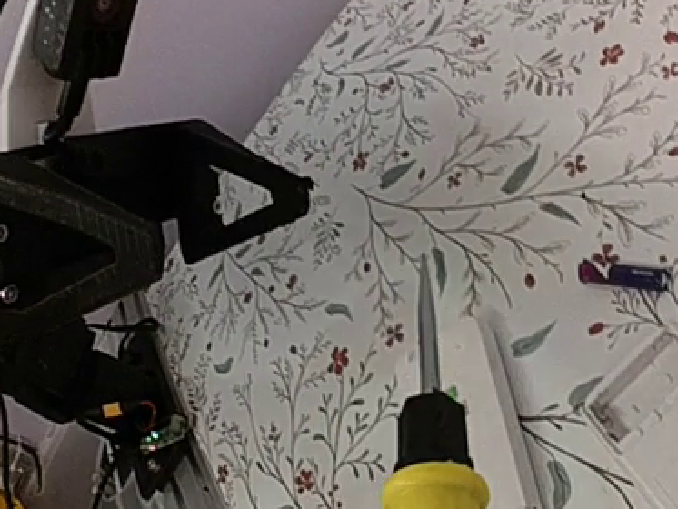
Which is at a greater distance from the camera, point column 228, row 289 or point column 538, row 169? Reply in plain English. Comparing point column 228, row 289 with point column 538, row 169, the object at greater depth is point column 228, row 289.
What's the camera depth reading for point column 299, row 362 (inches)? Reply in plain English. The range from the camera to point column 299, row 362 is 16.2 inches.
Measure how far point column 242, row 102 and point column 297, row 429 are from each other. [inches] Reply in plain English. Between point column 242, row 102 and point column 297, row 429, the distance is 17.2 inches.
